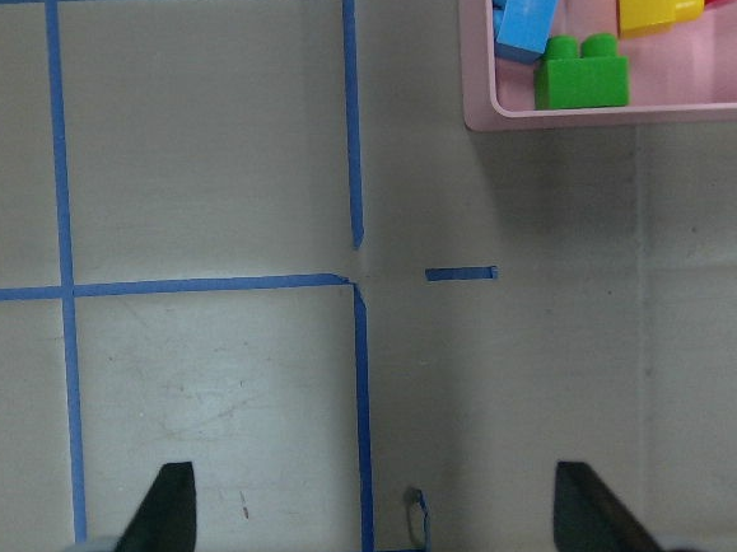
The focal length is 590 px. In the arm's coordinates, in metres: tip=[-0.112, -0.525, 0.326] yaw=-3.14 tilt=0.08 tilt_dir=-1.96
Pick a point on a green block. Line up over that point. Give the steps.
Green block: pixel (593, 79)
Where the gripper would land: (337, 314)
Error right in the picture ≈ 0.201 m
Error up in the picture ≈ 0.185 m
Picture right, in the arm's axes = (cos(yaw), sin(yaw)) = (cos(-3.14), sin(-3.14)) = (-1.000, -0.002)
Picture up, in the arm's axes = (-sin(yaw), cos(yaw)) = (0.002, -1.000)
Move = error right · picture right + error up · picture up = 0.201 · (-1.000, -0.002) + 0.185 · (0.002, -1.000) = (-0.201, -0.185) m
Goal = tip + move = (-0.112, -0.525) + (-0.201, -0.185) = (-0.313, -0.710) m
Distance to move = √((-0.201)² + (-0.185)²) = 0.273 m
Already lined up (within 0.02 m)? 0.273 ≥ 0.02, so no
